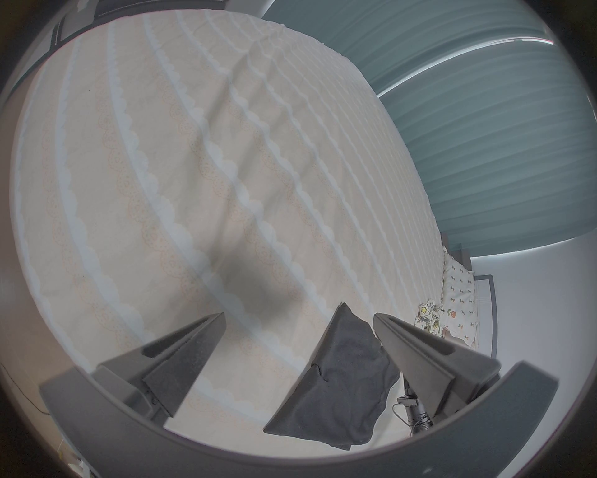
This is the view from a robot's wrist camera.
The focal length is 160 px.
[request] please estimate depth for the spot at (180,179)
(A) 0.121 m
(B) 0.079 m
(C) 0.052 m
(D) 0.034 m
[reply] A
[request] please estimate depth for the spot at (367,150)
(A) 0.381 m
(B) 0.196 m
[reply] A
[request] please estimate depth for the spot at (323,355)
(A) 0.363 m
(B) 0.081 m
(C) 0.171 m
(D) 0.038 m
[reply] C
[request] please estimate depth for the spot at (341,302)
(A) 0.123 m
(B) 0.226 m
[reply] B
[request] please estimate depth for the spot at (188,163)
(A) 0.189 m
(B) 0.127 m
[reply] B
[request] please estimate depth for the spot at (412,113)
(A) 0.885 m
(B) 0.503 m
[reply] A
